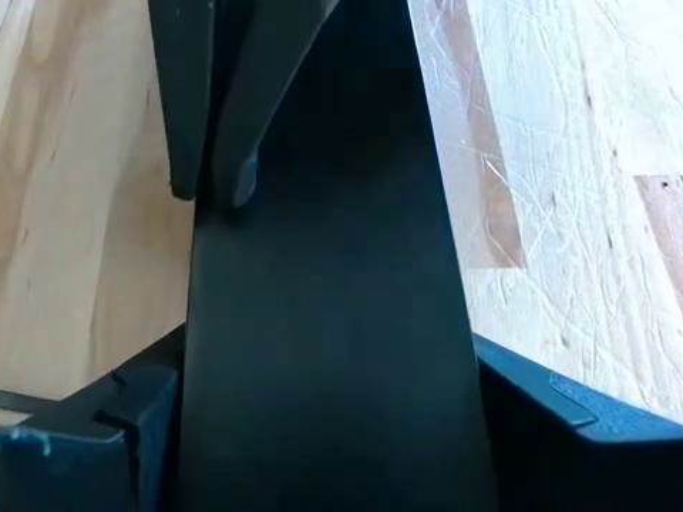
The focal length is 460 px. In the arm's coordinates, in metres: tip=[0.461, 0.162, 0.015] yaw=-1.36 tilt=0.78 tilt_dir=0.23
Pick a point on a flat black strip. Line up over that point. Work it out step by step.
Flat black strip: pixel (320, 285)
Where the gripper would land: (320, 336)
Offset right in the image: about -0.003 m
Offset up in the image: about 0.002 m
Image right, in the arm's axes = (cos(yaw), sin(yaw)) = (cos(-1.36), sin(-1.36)) = (0.209, -0.978)
Image up, in the arm's axes = (-sin(yaw), cos(yaw)) = (0.978, 0.209)
Move = offset right * image right + offset up * image up = -0.003 * (0.209, -0.978) + 0.002 * (0.978, 0.209) = (0.001, 0.003) m
New position = tip + move = (0.461, 0.162) + (0.001, 0.003) = (0.462, 0.165) m
Length of the move = sqrt(0.001^2 + 0.003^2) = 0.003 m
Lined up before the move (within 0.02 m)? 0.003 < 0.02, so yes
